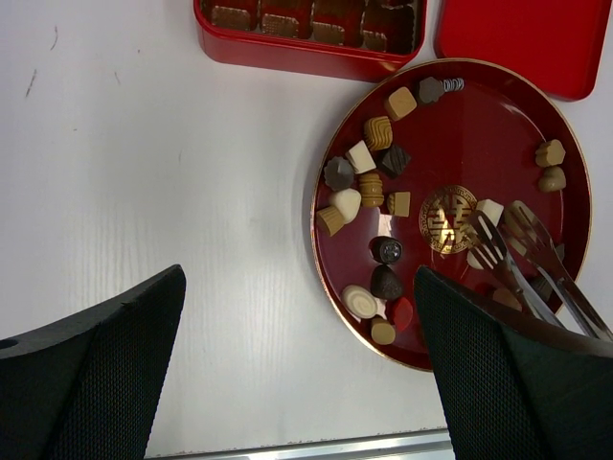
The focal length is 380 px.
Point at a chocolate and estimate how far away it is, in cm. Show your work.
Location: (386, 248)
Opposite edges: (372, 250), (401, 250)
Apparent span = 401 - 372 = 29 px
True span ≈ 2.8 cm
Depth = focal length × true span / apparent span = 380 × 2.8 / 29 = 36.7 cm
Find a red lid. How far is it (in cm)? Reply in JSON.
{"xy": [550, 40], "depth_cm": 39.3}
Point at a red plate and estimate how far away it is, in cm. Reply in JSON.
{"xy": [473, 141], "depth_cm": 38.2}
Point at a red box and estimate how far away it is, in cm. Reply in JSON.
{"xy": [247, 47], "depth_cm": 29.3}
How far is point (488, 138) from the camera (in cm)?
38.6
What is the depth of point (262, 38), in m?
0.283
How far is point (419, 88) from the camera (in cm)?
35.0
